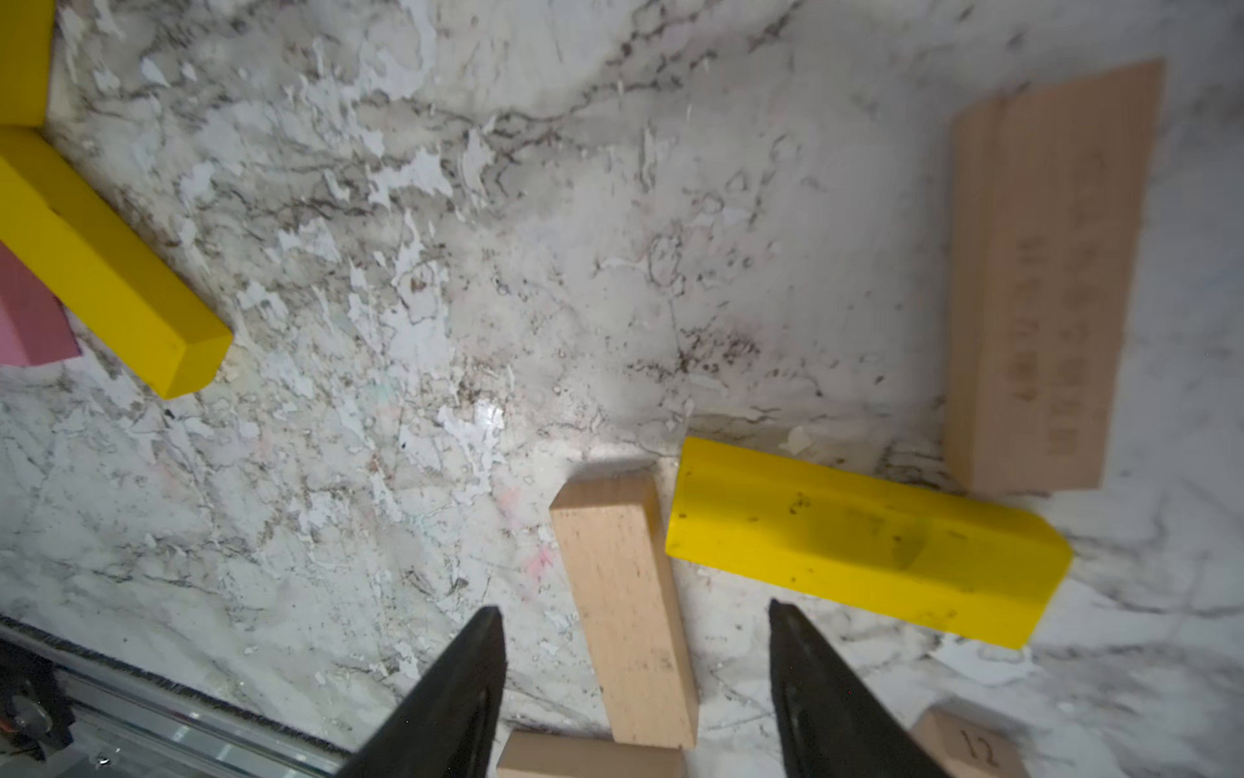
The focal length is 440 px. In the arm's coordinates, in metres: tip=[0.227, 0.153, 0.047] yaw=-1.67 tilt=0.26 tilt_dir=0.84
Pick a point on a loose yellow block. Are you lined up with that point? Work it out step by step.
Loose yellow block: at (862, 546)
Going straight down, the gripper lands at: (650, 542)
Error right in the image ≈ 0.053 m
Error up in the image ≈ 0.009 m
Image right, in the arm's axes = (cos(yaw), sin(yaw)) = (cos(-1.67), sin(-1.67)) = (-0.099, -0.995)
Image up, in the arm's axes = (-sin(yaw), cos(yaw)) = (0.995, -0.099)
Move = error right × image right + error up × image up = 0.053 × (-0.099, -0.995) + 0.009 × (0.995, -0.099) = (0.004, -0.054) m
Goal = tip + move = (0.227, 0.153) + (0.004, -0.054) = (0.231, 0.099) m
Length of the move = √(0.004² + (-0.054)²) = 0.054 m
Lined up (within 0.02 m)? 0.054 ≥ 0.02, so no
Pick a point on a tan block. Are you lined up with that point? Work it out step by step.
Tan block: at (627, 606)
Going straight down, the gripper lands at: (650, 542)
Error right in the image ≈ -0.007 m
Error up in the image ≈ -0.023 m
Image right, in the arm's axes = (cos(yaw), sin(yaw)) = (cos(-1.67), sin(-1.67)) = (-0.099, -0.995)
Image up, in the arm's axes = (-sin(yaw), cos(yaw)) = (0.995, -0.099)
Move = error right × image right + error up × image up = -0.007 × (-0.099, -0.995) + (-0.023) × (0.995, -0.099) = (-0.022, 0.009) m
Goal = tip + move = (0.227, 0.153) + (-0.022, 0.009) = (0.205, 0.162) m
Length of the move = √((-0.022)² + 0.009²) = 0.024 m
Lined up (within 0.02 m)? 0.024 ≥ 0.02, so no
